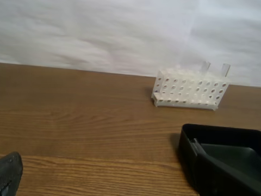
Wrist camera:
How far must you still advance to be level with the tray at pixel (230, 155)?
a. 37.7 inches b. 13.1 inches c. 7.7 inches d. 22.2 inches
c
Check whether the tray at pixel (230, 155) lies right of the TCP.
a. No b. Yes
b
